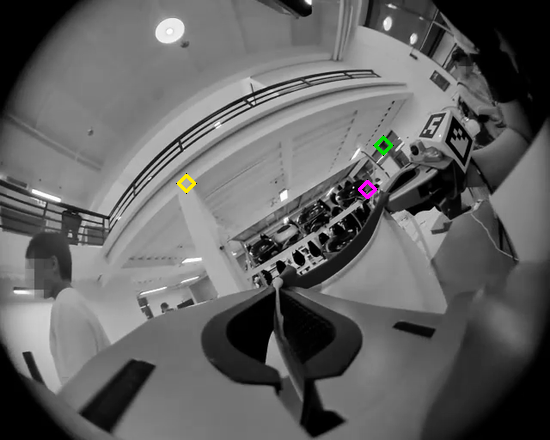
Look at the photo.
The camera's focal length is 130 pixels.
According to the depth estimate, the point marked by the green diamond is 3.65 m from the camera.
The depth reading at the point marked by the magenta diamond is 1.24 m.
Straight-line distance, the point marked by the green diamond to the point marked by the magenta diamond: 4.72 m.
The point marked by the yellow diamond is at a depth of 1.35 m.
